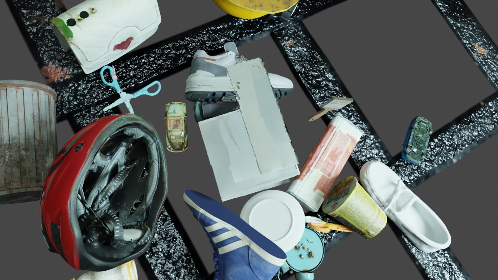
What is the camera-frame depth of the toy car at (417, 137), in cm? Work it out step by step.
Edges: (423, 117), (410, 163)
Physical span across the view ≈ 11.4 cm
Apparent span = √((423 - 410)² + (163 - 117)²) = 48 px
Focal length ≈ 360 px
Distance = focal length × physical span / apparent span = 360 × 11.4 / 48 = 85.5 cm
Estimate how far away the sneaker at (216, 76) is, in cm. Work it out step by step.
Edges: (184, 90), (293, 84)
Physical span across the view ≈ 23.9 cm
Apparent span = √((293 - 184)² + (90 - 84)²) = 109 px
Distance = focal length × physical span / apparent span = 360 × 23.9 / 109 = 78.9 cm
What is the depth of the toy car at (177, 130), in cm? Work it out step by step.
Edges: (175, 102), (177, 152)
Physical span across the view ≈ 10.6 cm
Apparent span = √((177 - 175)² + (152 - 102)²) = 50 px
Distance = focal length × physical span / apparent span = 360 × 10.6 / 50 = 76.3 cm
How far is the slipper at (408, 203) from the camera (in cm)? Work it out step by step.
Edges: (364, 164), (443, 249)
Physical span across the view ≈ 25.8 cm
Apparent span = √((443 - 364)² + (249 - 164)²) = 116 px
Distance = focal length × physical span / apparent span = 360 × 25.8 / 116 = 80.1 cm
